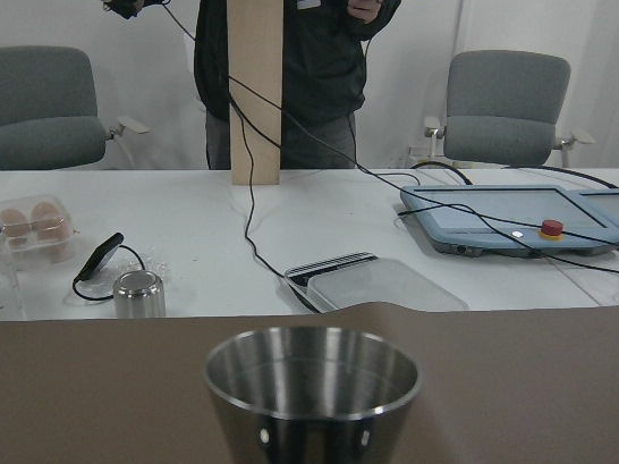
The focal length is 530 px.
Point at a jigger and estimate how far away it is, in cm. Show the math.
Location: (299, 438)
Endpoints: (223, 430), (399, 430)
Size in the image = 399 - 223 = 176 px
Actual size ≈ 5.8 cm
Depth = focal length * actual size / size in the image = 530 * 5.8 / 176 = 17.5 cm
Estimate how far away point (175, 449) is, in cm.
32.9
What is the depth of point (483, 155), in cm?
212.1
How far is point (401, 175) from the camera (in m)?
1.101
